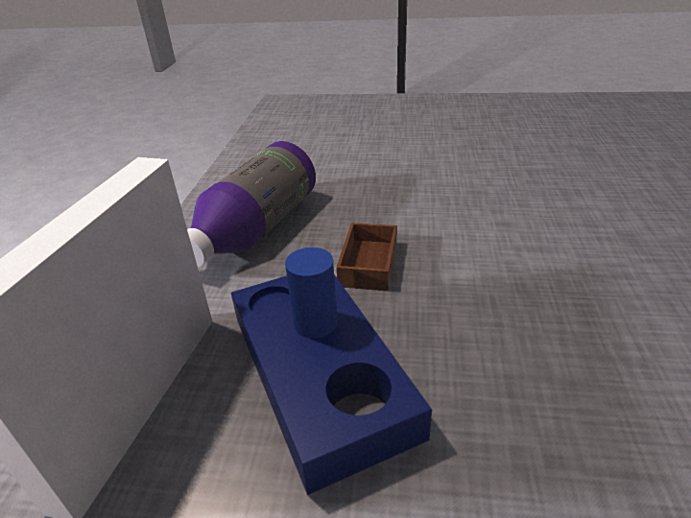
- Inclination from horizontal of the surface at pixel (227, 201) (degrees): 39 deg
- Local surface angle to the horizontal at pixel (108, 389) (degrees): 90 deg
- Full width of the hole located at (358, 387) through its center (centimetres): 3.9 cm
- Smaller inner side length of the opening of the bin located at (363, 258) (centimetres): 3.7 cm
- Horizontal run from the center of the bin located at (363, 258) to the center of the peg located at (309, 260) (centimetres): 11.1 cm
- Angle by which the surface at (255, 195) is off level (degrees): 47 deg
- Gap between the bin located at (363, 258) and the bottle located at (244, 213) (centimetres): 6.5 cm
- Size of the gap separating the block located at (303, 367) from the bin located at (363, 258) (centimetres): 0.9 cm
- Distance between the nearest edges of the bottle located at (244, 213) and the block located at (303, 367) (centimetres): 5.3 cm
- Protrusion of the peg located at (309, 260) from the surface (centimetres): 5.2 cm
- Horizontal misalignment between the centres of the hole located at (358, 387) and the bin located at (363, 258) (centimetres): 16.0 cm
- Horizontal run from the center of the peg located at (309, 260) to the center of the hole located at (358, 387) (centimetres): 6.3 cm
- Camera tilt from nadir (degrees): 54 deg
